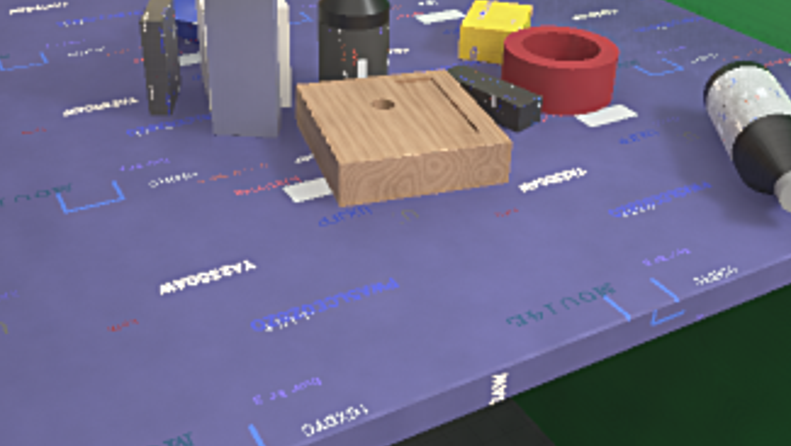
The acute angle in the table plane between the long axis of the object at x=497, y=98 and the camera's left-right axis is 46°.
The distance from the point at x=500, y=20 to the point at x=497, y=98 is 17.0 cm.
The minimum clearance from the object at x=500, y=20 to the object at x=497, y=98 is 7.4 cm.
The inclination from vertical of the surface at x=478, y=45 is 0°.
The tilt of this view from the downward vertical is 57°.
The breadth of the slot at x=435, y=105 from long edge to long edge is 3.6 cm.
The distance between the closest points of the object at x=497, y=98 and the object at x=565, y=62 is 1.4 cm.
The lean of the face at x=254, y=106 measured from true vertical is 0°.
